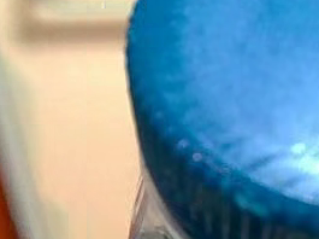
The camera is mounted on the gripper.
Is the surface at [25, 61] at less than 40 centimetres from the camera? True or false?

false

What's the camera's distance to the surface at [4, 125]? Answer in a sentence.

The camera sees the surface at [4, 125] at a depth of 64.0 centimetres.

how much farther is the surface at [2, 1] compared to the surface at [217, 177]
Answer in a sentence.

From the camera, the surface at [2, 1] is more distant than the surface at [217, 177] by 51.0 centimetres.

Less than 47 centimetres between the lens and the surface at [66, 162]? True or false?

false

Tell me how far it is between the surface at [17, 78] and the surface at [217, 177]. Answer in a sentence.

From the surface at [17, 78] to the surface at [217, 177] it is 57.9 centimetres.

